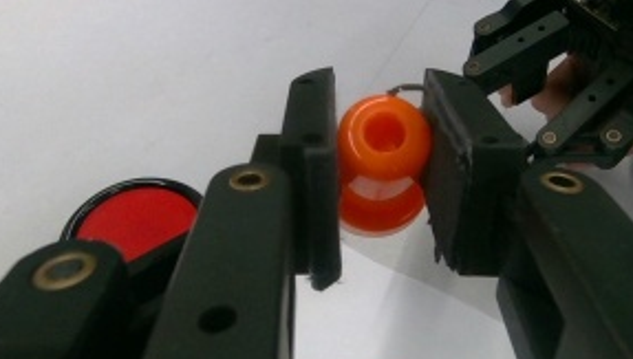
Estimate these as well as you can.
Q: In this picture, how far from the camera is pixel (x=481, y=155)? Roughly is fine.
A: Around 8cm.
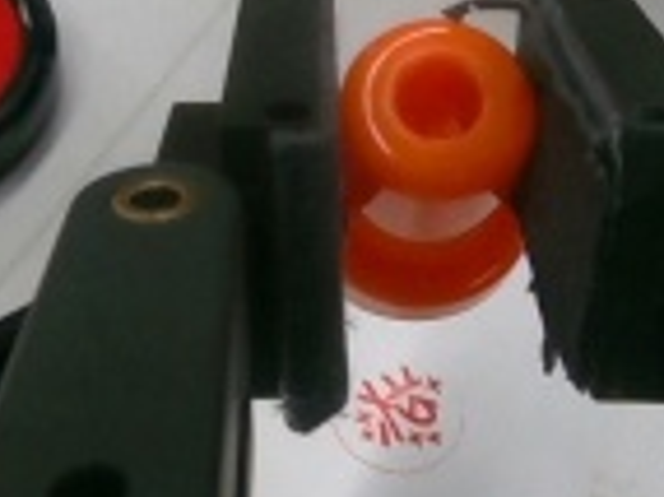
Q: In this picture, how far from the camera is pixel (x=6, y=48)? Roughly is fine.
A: Around 19cm.
